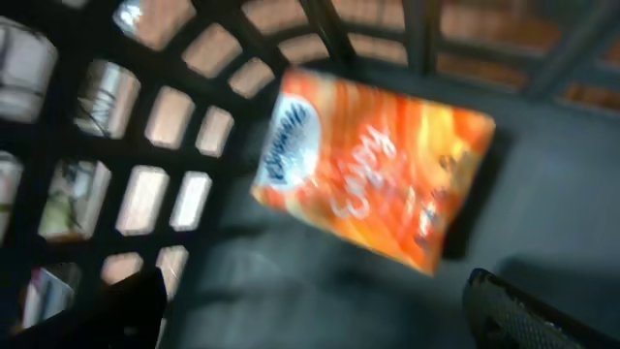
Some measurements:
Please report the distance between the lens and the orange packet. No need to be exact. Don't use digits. ten centimetres
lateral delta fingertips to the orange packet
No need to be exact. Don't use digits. two centimetres right
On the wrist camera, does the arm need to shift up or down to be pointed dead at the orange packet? up
